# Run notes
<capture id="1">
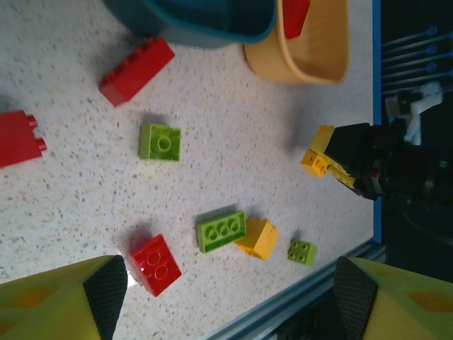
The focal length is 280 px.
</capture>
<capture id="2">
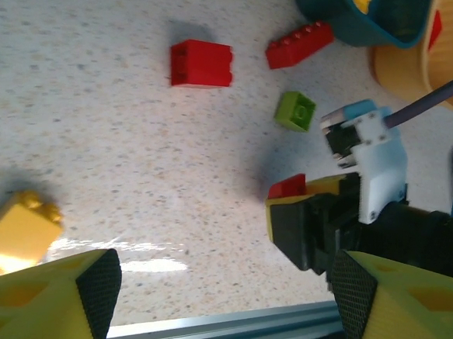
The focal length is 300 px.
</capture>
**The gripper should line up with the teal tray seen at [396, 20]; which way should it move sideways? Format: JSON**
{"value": "right"}

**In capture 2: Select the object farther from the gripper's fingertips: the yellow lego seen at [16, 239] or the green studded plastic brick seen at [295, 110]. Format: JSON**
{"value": "green studded plastic brick"}

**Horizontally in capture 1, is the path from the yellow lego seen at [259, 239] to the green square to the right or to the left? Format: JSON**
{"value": "left"}

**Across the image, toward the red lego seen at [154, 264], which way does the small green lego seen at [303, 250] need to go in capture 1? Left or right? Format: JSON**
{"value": "left"}

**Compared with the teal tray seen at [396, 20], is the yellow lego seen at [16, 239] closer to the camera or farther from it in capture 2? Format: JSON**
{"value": "closer"}

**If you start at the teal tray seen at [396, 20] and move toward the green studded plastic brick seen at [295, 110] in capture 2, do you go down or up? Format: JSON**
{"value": "down"}

